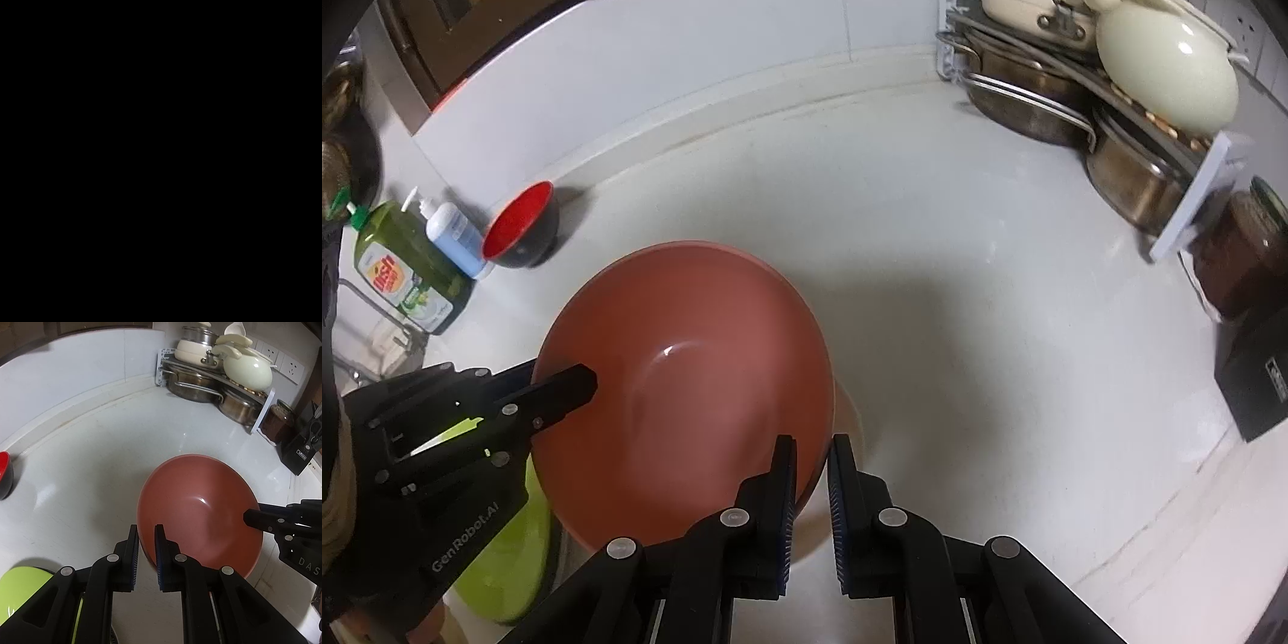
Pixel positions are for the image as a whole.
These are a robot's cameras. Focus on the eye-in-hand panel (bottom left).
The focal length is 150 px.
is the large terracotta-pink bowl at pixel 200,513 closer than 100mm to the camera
no
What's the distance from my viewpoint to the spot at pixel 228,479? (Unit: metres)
0.137m from the camera.
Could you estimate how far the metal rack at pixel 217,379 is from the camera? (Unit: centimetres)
The camera is 31.4cm from the metal rack at pixel 217,379.
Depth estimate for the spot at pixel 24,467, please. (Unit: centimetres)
22.2cm from the camera.
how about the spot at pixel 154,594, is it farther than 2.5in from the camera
yes
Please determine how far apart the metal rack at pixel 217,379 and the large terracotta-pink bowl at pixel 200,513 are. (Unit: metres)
roughly 0.365m
